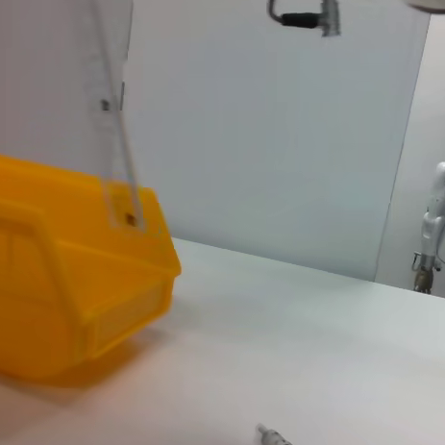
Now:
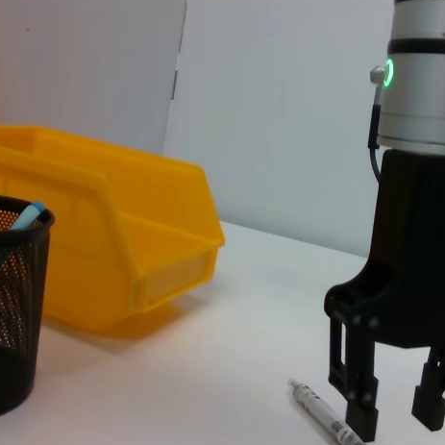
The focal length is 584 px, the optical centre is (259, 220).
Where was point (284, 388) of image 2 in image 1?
[252, 435]
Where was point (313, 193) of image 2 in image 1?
[272, 207]
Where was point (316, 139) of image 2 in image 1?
[273, 152]
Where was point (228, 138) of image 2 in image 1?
[181, 153]
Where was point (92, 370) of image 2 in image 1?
[37, 429]
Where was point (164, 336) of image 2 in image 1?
[118, 381]
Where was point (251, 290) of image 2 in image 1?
[211, 317]
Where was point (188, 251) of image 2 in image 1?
[142, 284]
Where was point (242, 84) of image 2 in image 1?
[194, 95]
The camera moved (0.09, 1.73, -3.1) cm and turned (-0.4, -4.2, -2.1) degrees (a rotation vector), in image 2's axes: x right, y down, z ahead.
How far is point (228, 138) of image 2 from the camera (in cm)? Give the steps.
In image 1: (181, 153)
Lens distortion: small
With the camera's turn undone = (181, 153) rotated by (0.4, 4.2, 2.1) degrees = (227, 147)
Parallax in y = 147 - 138 = 9 px, too small to triangulate
Depth by eye: about 87.2 cm
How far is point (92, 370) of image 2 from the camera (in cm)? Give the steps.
In image 1: (37, 429)
Lens distortion: small
With the camera's turn undone = (37, 429) rotated by (0.4, 4.2, 2.1) degrees = (78, 412)
Parallax in y = 412 - 370 = 42 px
Pixels from centre = 412 - 220 = 192 px
Depth = (focal length * move down - pixels from centre * move ahead) / parallax = (584 * 1.73 - 192 * (-3.1)) / 42 = (1010.32 - (-595.2)) / 42 = 1605.52 / 42 = 38.2 cm
